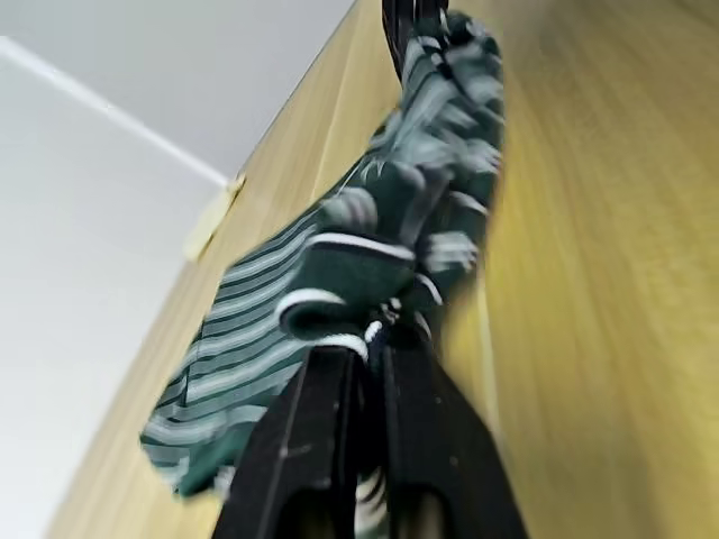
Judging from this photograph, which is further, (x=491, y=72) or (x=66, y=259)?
(x=66, y=259)

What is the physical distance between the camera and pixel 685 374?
0.258 feet

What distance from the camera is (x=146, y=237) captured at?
76.2 centimetres

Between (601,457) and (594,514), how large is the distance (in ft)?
0.04

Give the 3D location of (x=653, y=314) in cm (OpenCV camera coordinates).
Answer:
(7.5, 0.6, 8.8)

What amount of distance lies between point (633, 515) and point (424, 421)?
0.06 meters

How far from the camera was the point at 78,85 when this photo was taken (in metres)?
0.77

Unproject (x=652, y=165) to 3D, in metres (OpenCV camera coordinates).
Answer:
(0.090, -0.039, 0.105)

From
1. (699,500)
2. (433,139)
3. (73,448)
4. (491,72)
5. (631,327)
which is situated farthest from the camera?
(73,448)

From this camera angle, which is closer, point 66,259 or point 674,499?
point 674,499

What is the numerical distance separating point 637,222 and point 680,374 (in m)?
0.05

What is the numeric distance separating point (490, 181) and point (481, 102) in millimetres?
46

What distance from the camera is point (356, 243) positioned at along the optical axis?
0.09 m

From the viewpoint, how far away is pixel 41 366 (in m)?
0.57

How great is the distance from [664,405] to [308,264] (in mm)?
93

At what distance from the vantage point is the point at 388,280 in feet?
0.31

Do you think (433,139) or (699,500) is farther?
(433,139)

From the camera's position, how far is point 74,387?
597 millimetres

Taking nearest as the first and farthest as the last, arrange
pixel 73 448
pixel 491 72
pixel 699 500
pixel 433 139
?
pixel 699 500 → pixel 433 139 → pixel 491 72 → pixel 73 448

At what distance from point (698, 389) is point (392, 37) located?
0.759ft

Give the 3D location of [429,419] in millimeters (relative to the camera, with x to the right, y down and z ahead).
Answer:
(12, 23, 61)

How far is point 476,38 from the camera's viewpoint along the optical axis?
183mm

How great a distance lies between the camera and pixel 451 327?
4.91 inches
